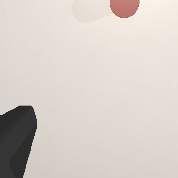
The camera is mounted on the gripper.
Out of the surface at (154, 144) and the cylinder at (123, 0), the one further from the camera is the surface at (154, 144).
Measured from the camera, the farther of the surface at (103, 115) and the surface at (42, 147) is the surface at (42, 147).
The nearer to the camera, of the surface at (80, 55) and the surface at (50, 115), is the surface at (80, 55).
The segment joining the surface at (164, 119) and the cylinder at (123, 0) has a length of 32.5 centimeters.
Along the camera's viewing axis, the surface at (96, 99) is 48.7 centimeters out.
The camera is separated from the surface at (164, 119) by 50.4 centimeters.
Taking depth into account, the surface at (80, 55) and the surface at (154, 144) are 33.9 centimeters apart.
